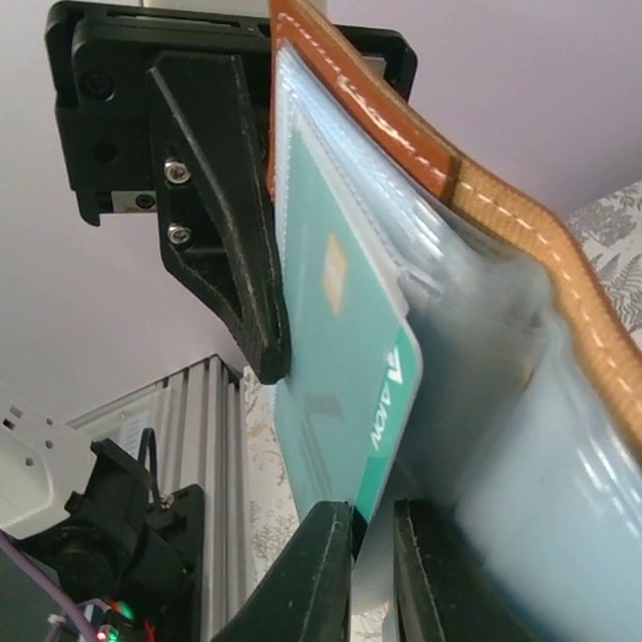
To carry the teal credit card at (348, 388) over to the wallet at (627, 542), should the arm head toward the left side of the frame?
no
Trading the positions of the teal credit card at (348, 388) and the wallet at (627, 542), which of them, the teal credit card at (348, 388) or the wallet at (627, 542), moves to the right?
the teal credit card
